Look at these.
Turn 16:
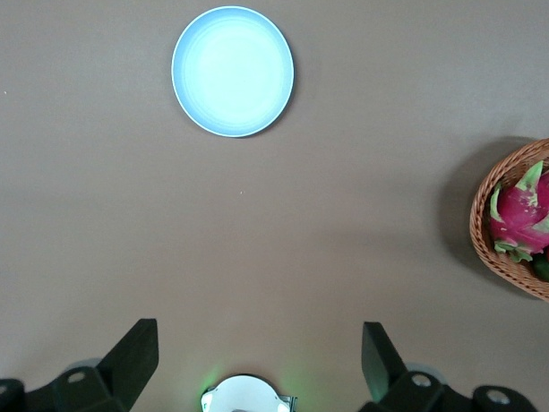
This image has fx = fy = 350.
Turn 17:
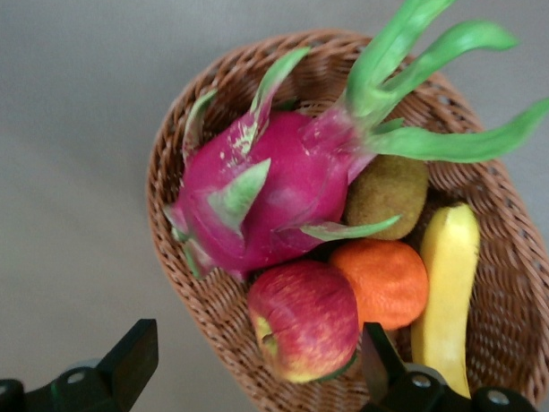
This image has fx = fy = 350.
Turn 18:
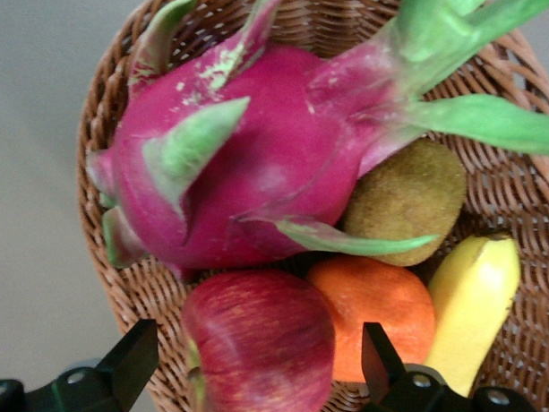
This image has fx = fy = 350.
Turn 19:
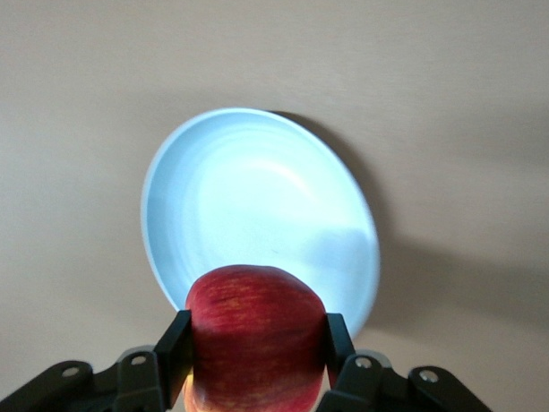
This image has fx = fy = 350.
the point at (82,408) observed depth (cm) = 10.2
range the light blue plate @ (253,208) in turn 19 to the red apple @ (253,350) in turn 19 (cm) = 15.8
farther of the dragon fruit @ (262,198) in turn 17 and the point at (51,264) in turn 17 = point at (51,264) in turn 17
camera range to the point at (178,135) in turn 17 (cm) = 23.5
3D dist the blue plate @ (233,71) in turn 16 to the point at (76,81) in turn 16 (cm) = 27.6
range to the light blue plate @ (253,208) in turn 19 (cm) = 27.5
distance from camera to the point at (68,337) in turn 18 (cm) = 29.4
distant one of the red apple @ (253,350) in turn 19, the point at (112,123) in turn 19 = point at (112,123) in turn 19
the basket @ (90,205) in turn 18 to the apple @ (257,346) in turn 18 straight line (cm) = 12.2
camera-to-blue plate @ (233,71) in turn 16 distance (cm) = 57.5
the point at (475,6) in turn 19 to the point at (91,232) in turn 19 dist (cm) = 39.3
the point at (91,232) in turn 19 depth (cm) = 38.4
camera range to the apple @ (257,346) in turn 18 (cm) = 12.5
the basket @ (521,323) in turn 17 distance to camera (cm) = 24.2
